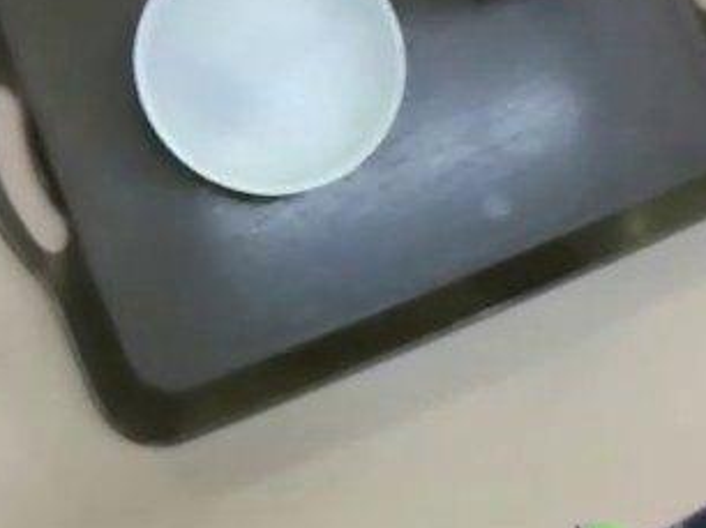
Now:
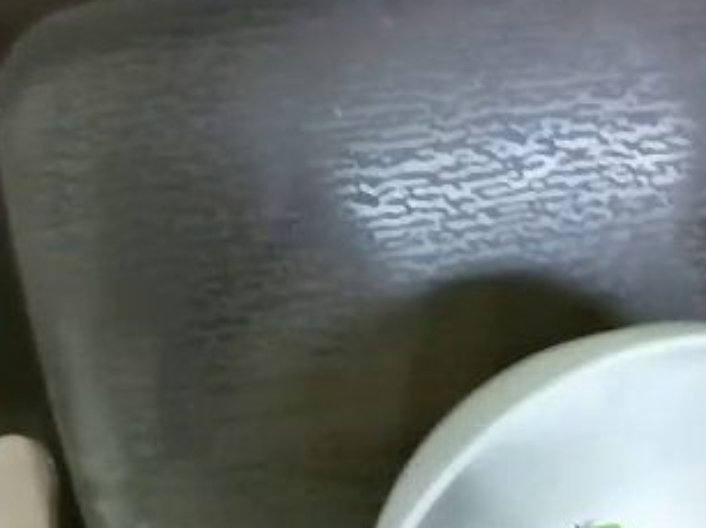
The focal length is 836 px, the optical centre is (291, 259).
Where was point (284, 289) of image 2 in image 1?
out of view
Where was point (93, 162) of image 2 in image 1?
out of view
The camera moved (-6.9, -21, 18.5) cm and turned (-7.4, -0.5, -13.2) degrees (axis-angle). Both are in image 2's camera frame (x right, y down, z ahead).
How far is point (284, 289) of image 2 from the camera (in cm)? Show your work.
Same point in image 1: out of view, so can't triangulate
Estimated depth ≈ 17.3 cm
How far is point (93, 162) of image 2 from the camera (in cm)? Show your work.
Same point in image 1: out of view, so can't triangulate
Estimated depth ≈ 16.0 cm
